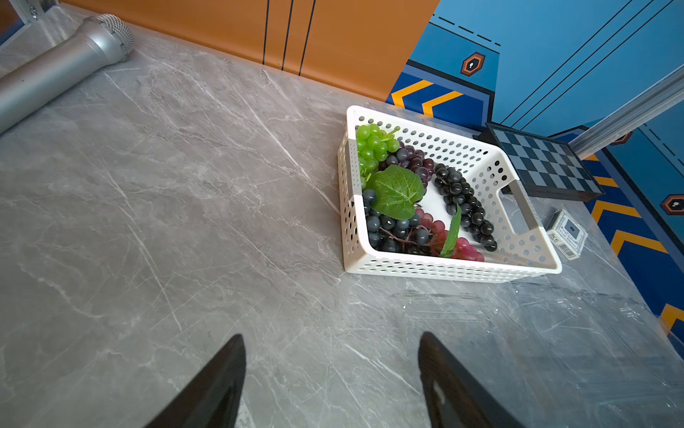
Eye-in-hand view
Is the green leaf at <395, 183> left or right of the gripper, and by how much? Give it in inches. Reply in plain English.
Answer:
The arm's lateral step to align the jaws with the green leaf at <395, 183> is 3 inches to the right.
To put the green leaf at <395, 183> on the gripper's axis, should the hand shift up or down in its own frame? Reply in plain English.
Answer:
For pointing at the green leaf at <395, 183>, the required vertical shift in the gripper frame is down.
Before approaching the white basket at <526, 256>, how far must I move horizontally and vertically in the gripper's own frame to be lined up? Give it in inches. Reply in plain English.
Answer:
The alignment correction needed for the white basket at <526, 256> in gripper coordinates is 11 inches to the right and 5 inches down.
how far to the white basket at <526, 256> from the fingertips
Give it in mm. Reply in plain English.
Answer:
Right now, the white basket at <526, 256> is 382 millimeters from the gripper tips.
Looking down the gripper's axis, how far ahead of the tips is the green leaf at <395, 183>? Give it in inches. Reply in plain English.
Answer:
Projected onto the approach axis, the distance from the fingertips to the green leaf at <395, 183> comes to 9 inches.
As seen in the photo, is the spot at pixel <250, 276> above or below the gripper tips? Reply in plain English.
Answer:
The spot at pixel <250, 276> appears above the gripper tips in the photo.
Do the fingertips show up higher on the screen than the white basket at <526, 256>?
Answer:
No.
